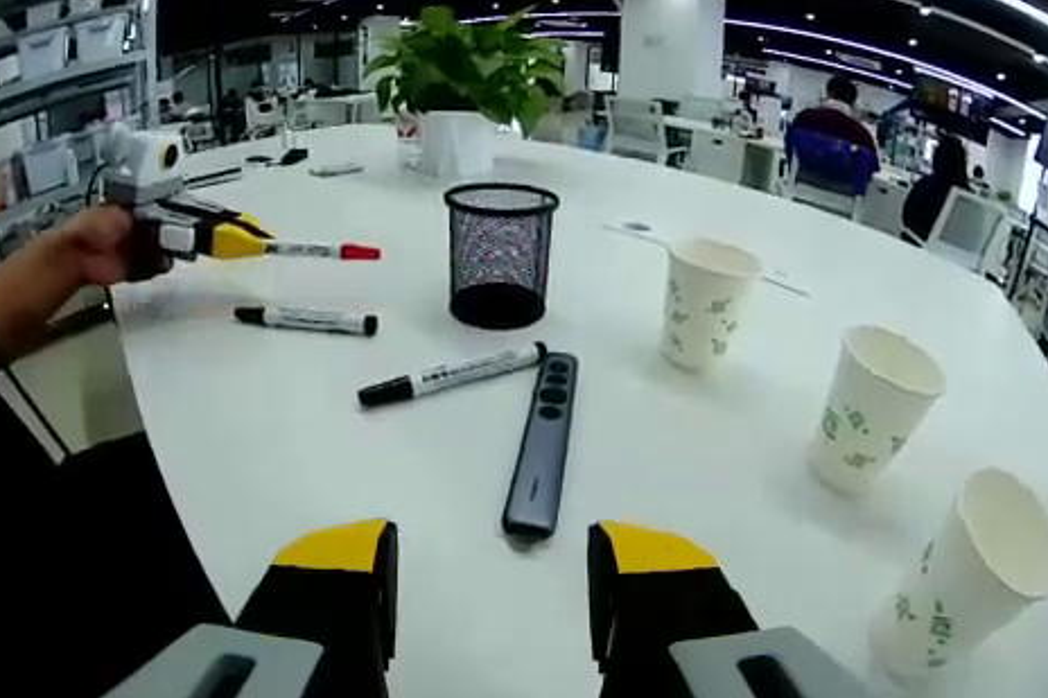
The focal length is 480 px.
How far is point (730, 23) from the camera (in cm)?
494.0
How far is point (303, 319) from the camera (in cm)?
36.8
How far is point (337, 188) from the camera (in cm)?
80.3
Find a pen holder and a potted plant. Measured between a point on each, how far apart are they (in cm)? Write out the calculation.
Pen holder: pixel (498, 217), depth ~ 33.5 cm
Potted plant: pixel (468, 77), depth ~ 74.9 cm
Gap in the image plane ~ 33.8 cm
Depth gap = 74.9 - 33.5 = 41.4 cm
Distance = sqrt(gap in the image plane**2 + depth gap**2) = sqrt(33.8**2 + 41.4**2) = 53.4 cm
